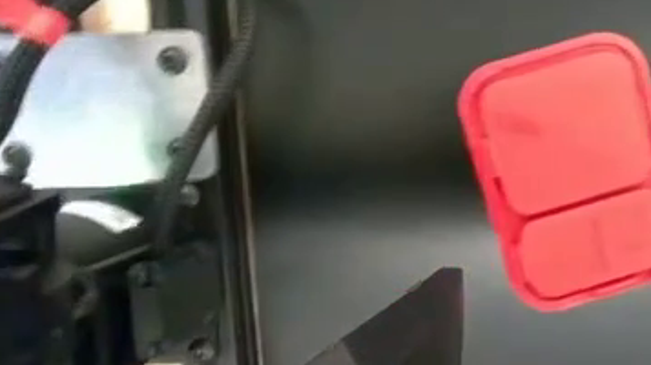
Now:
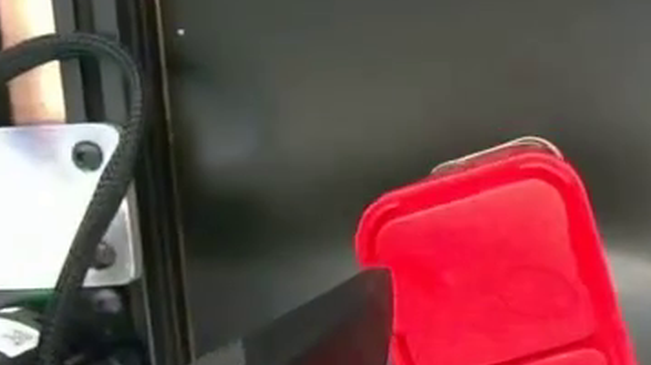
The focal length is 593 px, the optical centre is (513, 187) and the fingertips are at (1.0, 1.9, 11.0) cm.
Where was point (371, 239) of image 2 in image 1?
[474, 99]
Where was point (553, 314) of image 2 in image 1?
[620, 159]
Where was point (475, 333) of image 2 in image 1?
[558, 174]
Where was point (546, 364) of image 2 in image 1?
[611, 203]
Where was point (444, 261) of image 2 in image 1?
[537, 114]
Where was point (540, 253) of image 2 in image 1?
[612, 110]
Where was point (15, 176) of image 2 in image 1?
[103, 78]
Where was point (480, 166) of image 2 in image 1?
[566, 42]
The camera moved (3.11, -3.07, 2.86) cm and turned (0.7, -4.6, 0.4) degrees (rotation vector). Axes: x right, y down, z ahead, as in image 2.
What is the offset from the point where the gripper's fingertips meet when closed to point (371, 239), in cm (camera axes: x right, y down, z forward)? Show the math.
Match in image 1: (474, 99)
Lens distortion: small
With the camera's turn undone = (474, 99) rotated by (-0.7, 4.6, -0.4) degrees = (521, 107)
Disparity in x = 521 - 371 = 150 px
Pixels from centre = 521 - 513 = 8 px
Depth = (focal length * move right - pixels from centre * move ahead) / disparity = (593 * 3.11 - 8 * 2.86) / 150 = (1844.23 - 22.88) / 150 = 1821.35 / 150 = 12.1 cm
Right of the camera = (x - centre x) * depth / focal length = (371 - 513) * 12.1 / 593 = -2.9 cm
Down from the camera = (y - centre y) * depth / focal length = (239 - 187) * 12.1 / 593 = 1.1 cm
Offset = (right, down, depth) - fingertips = (-2.9, 1.1, 12.1) - (1.0, 1.9, 11.0) = (-3.9, -0.8, 1.1) cm
Is that point where the fingertips would close? maybe
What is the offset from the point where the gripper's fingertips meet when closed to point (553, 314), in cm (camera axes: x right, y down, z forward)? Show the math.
Match in image 1: (620, 159)
Lens distortion: small
With the camera's turn undone = (620, 159) rotated by (-0.7, 4.6, -0.4) degrees = (670, 165)
Disparity in y = 165 - 314 = -149 px
Pixels from centre = 165 - 187 = -22 px
Depth = (focal length * move down - pixels from centre * move ahead) / disparity = (593 * (-3.07) - (-22) * 2.86) / (-149) = (-1820.51 - (-62.92)) / (-149) = -1757.59 / (-149) = 11.8 cm
Right of the camera = (x - centre x) * depth / focal length = (553 - 513) * 11.8 / 593 = 0.8 cm
Down from the camera = (y - centre y) * depth / focal length = (314 - 187) * 11.8 / 593 = 2.5 cm
Offset = (right, down, depth) - fingertips = (0.8, 2.5, 11.8) - (1.0, 1.9, 11.0) = (-0.2, 0.6, 0.8) cm
Is that point where the fingertips would close? maybe
